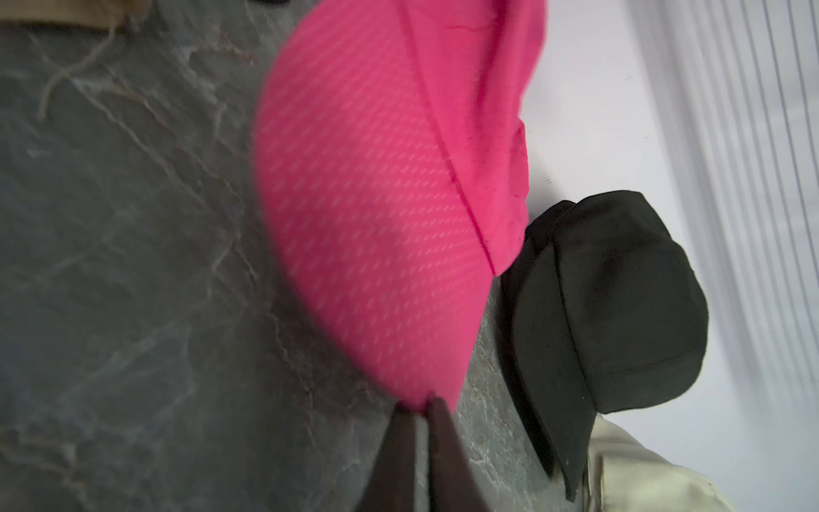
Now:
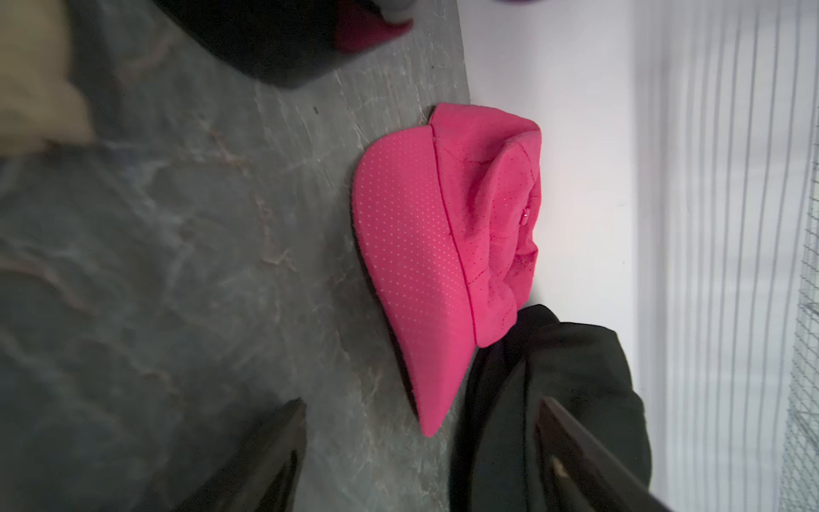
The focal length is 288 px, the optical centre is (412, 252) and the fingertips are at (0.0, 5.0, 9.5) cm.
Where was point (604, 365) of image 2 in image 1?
[631, 221]
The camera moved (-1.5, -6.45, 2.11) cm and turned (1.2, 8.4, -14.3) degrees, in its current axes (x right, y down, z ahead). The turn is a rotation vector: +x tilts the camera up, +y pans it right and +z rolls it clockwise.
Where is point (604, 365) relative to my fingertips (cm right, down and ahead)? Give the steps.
In image 1: (631, 221)
Lens distortion: small, but non-square pixels can throw off triangulation
Estimated depth: about 23.3 cm
Right of the camera: about 15.5 cm
Down from the camera: about 8.6 cm
From the fingertips = (right, down, depth) - fingertips = (15.5, 8.6, 23.3) - (0.0, 5.0, 9.5) = (15.5, 3.6, 13.8) cm
Between the fingers? no
